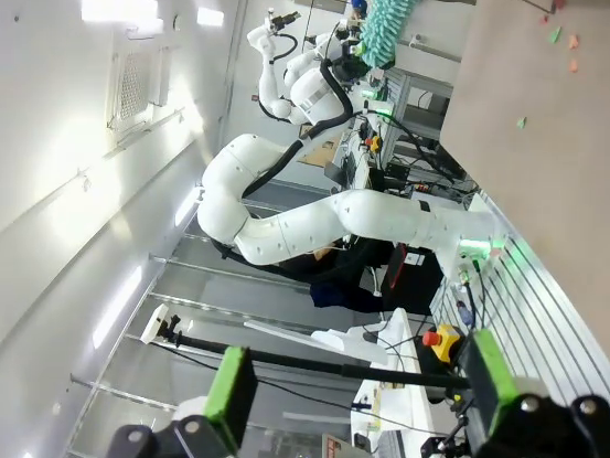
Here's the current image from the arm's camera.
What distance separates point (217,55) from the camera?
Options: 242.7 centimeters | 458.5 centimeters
458.5 centimeters
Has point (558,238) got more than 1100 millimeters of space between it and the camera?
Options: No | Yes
No
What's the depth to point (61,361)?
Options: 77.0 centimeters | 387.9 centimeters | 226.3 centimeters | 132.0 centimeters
226.3 centimeters
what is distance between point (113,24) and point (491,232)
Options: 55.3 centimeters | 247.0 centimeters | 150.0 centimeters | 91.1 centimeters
247.0 centimeters
